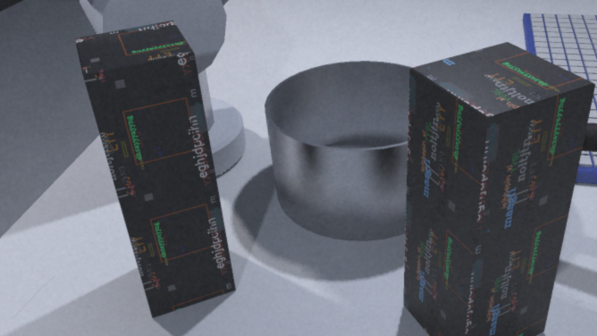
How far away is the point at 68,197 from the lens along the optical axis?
620 millimetres

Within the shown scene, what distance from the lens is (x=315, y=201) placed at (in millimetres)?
521

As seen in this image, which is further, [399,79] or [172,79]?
[399,79]

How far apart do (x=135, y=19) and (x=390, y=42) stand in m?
0.463

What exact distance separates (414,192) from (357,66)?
0.250m

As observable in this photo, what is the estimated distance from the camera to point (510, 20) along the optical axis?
3.065ft

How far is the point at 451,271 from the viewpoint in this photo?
38.1 centimetres

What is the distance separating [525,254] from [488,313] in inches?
1.82

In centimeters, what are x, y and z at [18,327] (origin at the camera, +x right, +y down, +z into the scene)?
(-21.2, 12.1, 48.0)

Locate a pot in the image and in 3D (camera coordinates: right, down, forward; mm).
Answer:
(373, 176), at (60, 7, 491)

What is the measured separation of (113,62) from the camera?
0.374 metres

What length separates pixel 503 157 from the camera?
32.1 cm

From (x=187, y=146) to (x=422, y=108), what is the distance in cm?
15.8

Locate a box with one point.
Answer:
(489,196)

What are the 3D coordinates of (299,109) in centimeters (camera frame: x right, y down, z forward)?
(0.2, -5.9, 61.7)

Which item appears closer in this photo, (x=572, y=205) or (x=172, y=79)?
(x=172, y=79)

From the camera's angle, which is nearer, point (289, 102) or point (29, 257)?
point (29, 257)

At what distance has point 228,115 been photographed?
664mm

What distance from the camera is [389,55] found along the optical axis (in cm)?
85.2
